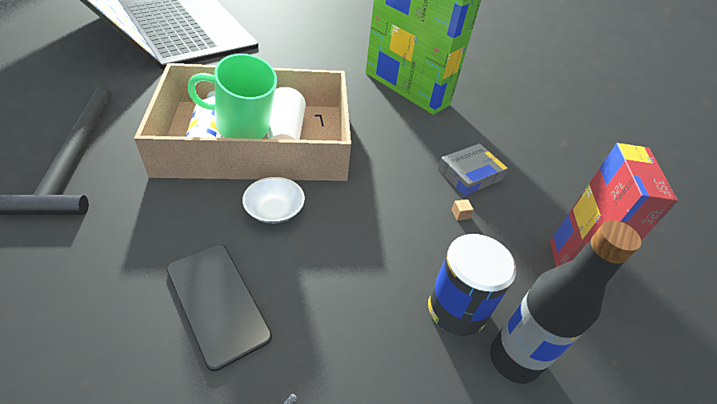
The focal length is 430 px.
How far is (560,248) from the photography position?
1.946 ft

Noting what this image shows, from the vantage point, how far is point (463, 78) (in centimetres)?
92.6

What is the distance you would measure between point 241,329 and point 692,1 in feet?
5.592

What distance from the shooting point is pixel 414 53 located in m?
0.783

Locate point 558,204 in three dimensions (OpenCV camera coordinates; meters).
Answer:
(0.320, 0.003, 0.686)

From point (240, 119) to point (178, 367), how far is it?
12.81 inches

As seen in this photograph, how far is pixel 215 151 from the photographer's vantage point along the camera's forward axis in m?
0.616

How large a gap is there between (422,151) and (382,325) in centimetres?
33.8

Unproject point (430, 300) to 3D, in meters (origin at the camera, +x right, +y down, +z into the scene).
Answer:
(0.088, 0.121, 0.523)

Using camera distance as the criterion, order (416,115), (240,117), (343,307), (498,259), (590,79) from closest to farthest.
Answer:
(498,259), (343,307), (240,117), (416,115), (590,79)

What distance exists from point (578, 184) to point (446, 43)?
325mm

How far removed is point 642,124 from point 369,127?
56.2 cm

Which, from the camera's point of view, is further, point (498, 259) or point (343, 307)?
point (343, 307)

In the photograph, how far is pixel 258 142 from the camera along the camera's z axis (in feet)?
2.002

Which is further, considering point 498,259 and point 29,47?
point 29,47

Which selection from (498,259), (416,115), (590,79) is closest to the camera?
(498,259)

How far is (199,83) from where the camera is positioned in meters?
0.751

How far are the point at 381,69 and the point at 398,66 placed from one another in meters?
0.047

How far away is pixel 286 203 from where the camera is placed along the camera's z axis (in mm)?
630

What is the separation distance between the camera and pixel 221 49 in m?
0.894

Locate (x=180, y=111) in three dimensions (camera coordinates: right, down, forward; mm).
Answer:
(-314, -160, 756)

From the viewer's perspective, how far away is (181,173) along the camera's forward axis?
643mm

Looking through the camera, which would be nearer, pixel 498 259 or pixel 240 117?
pixel 498 259
